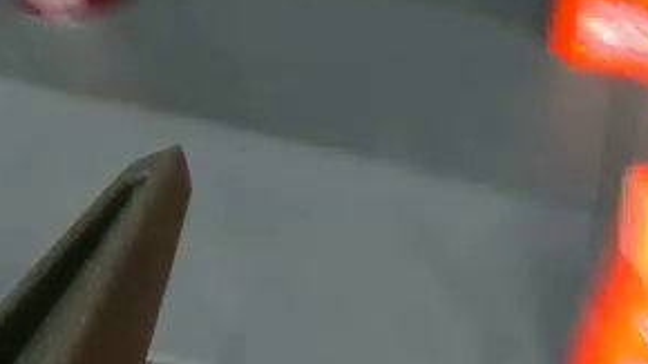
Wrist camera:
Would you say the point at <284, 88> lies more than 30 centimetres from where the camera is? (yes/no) Yes
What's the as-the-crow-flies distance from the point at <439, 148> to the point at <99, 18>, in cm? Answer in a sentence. The distance of the point at <439, 148> from the point at <99, 18> is about 22.7 centimetres.
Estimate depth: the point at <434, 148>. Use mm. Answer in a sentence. In camera coordinates, the point at <434, 148> has a depth of 374 millimetres.
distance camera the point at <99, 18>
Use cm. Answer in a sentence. Along the camera's viewing axis, the point at <99, 18> is 46.2 centimetres out.
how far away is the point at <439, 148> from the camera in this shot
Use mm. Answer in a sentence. The camera sees the point at <439, 148> at a depth of 374 millimetres.
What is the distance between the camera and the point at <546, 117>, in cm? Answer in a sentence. The point at <546, 117> is at a depth of 38.2 centimetres.
